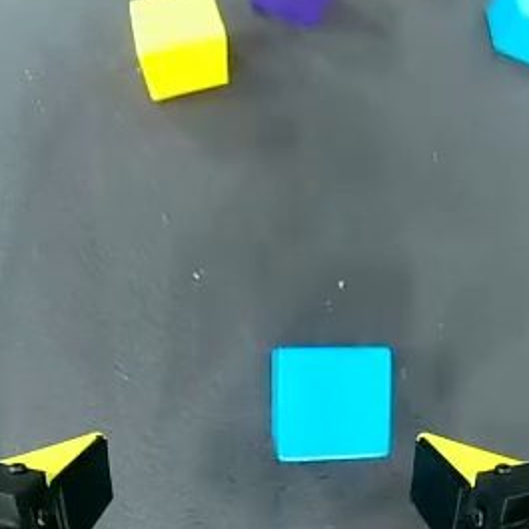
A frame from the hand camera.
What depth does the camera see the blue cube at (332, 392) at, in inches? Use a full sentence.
From where the picture was taken, the blue cube at (332, 392) is about 4.1 in away.
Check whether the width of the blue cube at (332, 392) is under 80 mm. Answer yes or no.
yes
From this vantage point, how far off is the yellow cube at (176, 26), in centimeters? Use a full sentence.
Measured from the camera, the yellow cube at (176, 26) is 11.8 cm away.
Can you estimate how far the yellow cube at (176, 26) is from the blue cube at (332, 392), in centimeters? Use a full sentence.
Taking depth into account, the blue cube at (332, 392) and the yellow cube at (176, 26) are 12.4 cm apart.
